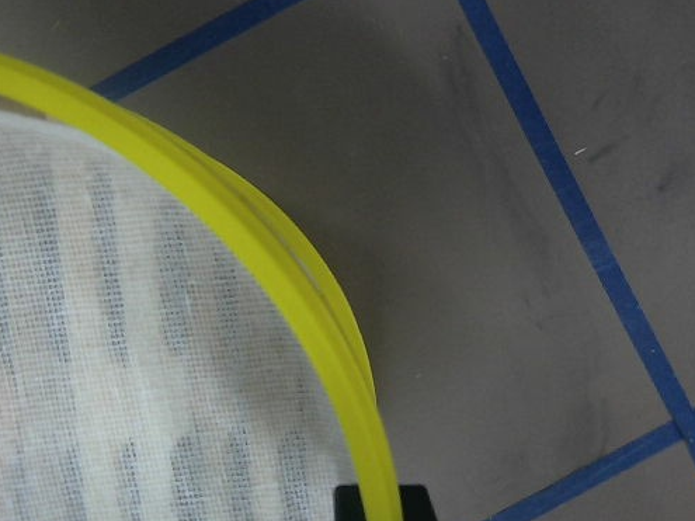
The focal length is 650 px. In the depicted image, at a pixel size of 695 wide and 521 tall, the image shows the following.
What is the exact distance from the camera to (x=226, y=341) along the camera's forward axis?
0.17 m

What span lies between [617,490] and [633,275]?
0.301ft

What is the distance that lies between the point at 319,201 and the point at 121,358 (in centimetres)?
11.8

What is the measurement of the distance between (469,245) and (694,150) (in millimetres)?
101

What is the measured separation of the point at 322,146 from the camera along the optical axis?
10.51 inches

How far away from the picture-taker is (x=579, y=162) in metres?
0.27

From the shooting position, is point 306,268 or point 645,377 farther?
point 645,377

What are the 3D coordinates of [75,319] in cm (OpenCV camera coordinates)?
(-7.3, 1.6, 17.3)

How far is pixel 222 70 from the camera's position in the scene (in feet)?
0.87

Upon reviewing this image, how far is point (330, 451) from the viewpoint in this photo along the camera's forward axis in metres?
0.17

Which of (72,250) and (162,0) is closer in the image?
(72,250)

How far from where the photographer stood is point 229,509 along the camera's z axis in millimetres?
173

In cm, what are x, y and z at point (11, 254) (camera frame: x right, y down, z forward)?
(-8.9, -0.1, 17.0)

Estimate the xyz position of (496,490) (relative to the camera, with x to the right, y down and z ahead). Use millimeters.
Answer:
(63, 98, 273)

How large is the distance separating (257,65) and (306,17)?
0.03 metres

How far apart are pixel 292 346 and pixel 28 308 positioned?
2.83 inches

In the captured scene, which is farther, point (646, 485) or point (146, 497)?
point (646, 485)

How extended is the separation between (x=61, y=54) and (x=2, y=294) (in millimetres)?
131

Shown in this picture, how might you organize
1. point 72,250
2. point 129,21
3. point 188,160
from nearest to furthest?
point 188,160 → point 72,250 → point 129,21

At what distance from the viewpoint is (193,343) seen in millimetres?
172

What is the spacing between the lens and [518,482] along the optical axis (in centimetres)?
27.3

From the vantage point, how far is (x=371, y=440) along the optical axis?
133 mm

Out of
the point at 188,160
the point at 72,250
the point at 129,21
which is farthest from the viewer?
the point at 129,21
